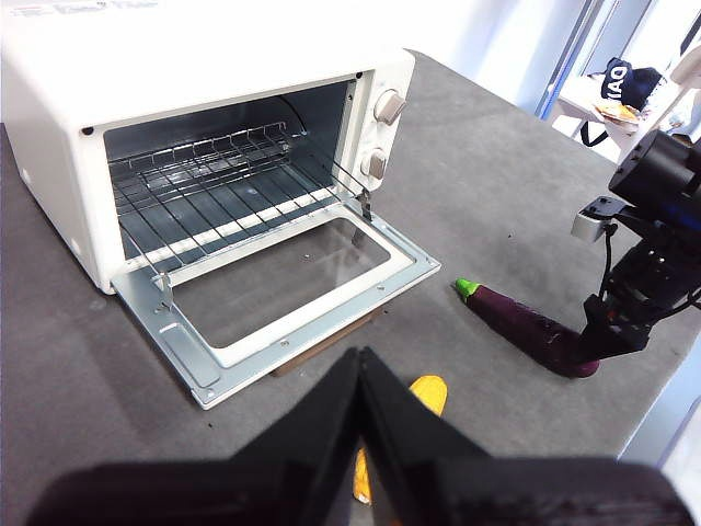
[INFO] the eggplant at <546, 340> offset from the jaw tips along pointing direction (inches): 13.9
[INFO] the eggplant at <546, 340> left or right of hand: right
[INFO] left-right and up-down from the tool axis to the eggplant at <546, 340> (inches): 7.6 to the right and 7.3 down
